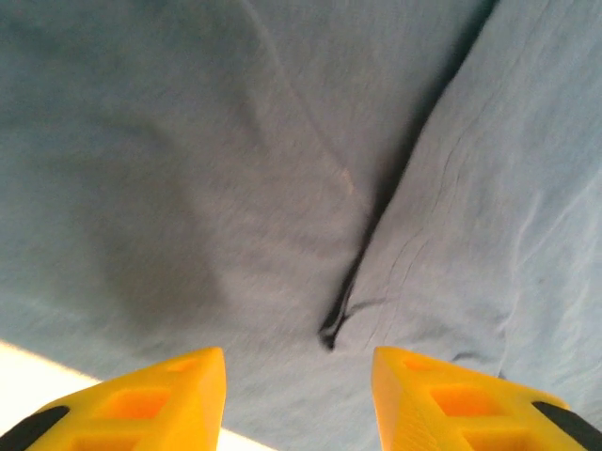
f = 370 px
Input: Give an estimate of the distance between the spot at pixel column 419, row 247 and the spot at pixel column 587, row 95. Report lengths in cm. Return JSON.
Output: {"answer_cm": 6.7}
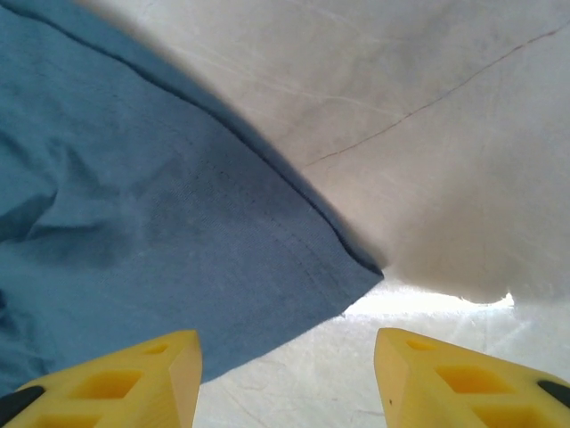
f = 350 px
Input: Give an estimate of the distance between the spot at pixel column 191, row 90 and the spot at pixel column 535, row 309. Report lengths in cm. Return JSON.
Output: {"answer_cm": 11.8}
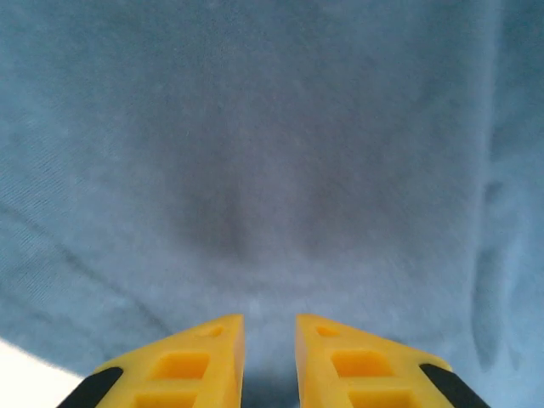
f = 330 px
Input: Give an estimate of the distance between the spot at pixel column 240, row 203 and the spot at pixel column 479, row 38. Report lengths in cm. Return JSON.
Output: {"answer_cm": 8.4}
